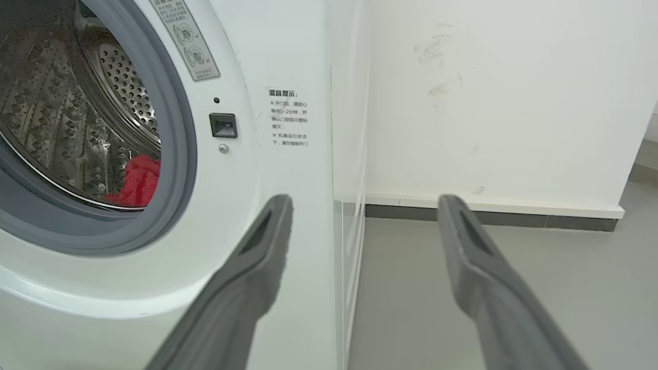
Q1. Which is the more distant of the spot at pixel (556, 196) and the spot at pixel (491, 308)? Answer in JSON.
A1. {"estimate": "spot at pixel (556, 196)"}

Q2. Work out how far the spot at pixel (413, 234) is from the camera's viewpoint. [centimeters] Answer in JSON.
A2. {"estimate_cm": 99}

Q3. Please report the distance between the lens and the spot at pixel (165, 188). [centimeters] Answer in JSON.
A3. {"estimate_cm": 38}

